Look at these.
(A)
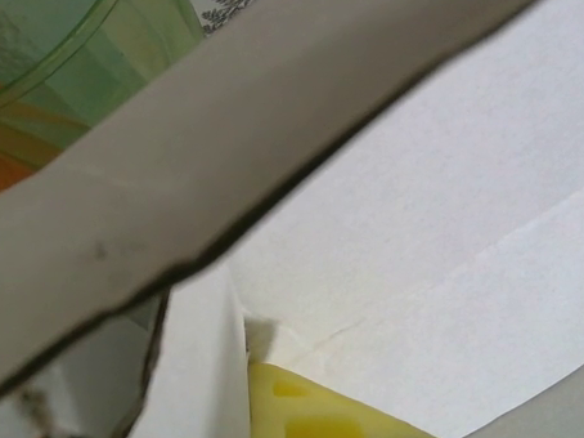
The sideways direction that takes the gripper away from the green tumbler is right.
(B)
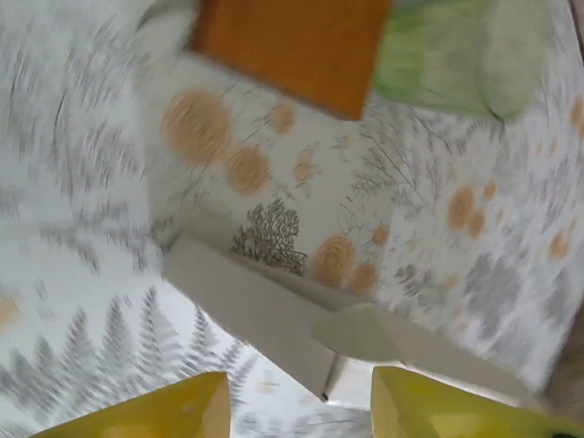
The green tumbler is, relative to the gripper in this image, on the right.
